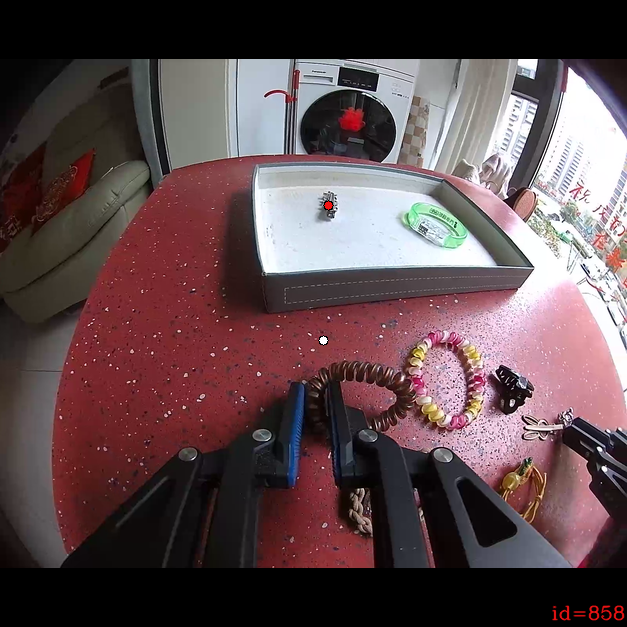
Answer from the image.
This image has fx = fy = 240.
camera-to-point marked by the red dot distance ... 233 mm
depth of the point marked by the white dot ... 157 mm
